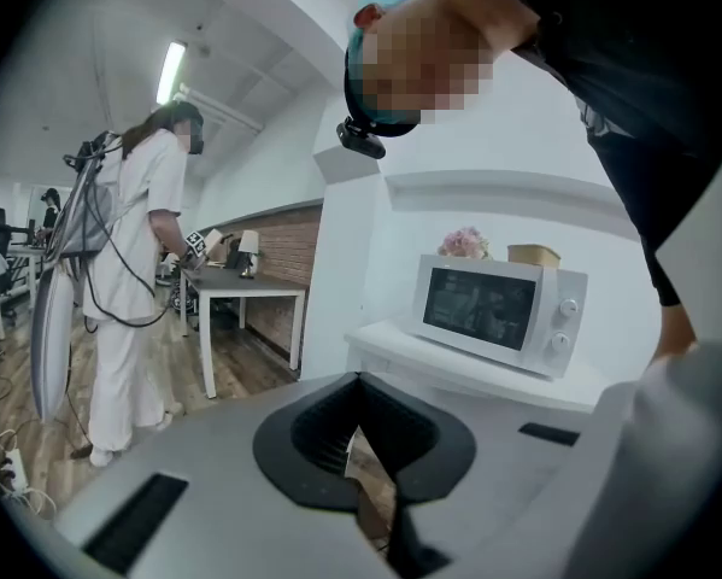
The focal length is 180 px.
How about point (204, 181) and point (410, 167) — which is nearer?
point (410, 167)

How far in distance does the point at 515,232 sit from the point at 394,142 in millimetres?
784

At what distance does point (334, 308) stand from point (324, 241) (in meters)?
0.405

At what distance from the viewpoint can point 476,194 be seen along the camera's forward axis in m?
0.779

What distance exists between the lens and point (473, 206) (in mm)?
794

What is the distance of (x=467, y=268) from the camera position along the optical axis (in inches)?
17.04

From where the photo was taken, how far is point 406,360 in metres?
0.394

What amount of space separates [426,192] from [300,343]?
1456 millimetres

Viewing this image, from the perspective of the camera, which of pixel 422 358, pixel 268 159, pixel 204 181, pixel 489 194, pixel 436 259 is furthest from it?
pixel 204 181

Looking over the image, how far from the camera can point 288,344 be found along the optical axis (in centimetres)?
158.2

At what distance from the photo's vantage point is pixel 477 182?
741 mm

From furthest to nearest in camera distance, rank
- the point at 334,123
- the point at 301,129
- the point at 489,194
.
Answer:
1. the point at 301,129
2. the point at 334,123
3. the point at 489,194

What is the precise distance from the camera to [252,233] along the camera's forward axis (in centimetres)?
126.5

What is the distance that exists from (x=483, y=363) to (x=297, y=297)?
1.304m

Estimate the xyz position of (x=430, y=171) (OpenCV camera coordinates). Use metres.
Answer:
(0.341, -0.567, 0.761)

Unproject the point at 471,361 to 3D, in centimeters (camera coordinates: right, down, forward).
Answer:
(27.5, 17.8, 39.9)

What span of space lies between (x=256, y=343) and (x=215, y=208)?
111.49 inches

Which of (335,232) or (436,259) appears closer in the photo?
(436,259)

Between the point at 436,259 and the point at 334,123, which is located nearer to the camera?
the point at 436,259

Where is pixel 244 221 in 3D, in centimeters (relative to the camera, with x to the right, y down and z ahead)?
(-161.7, -94.3, 217.2)

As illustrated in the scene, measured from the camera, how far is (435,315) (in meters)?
0.491

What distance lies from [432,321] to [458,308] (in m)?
0.084

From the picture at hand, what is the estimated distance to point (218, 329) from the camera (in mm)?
1856
